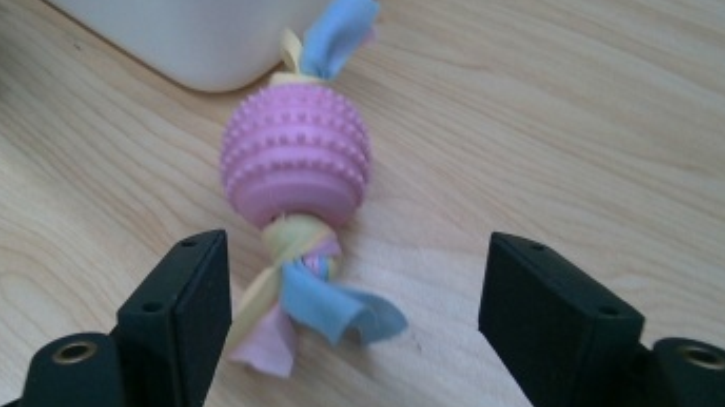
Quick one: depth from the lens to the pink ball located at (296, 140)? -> 14.7 centimetres.
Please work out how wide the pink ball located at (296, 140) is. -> 5.2 centimetres.
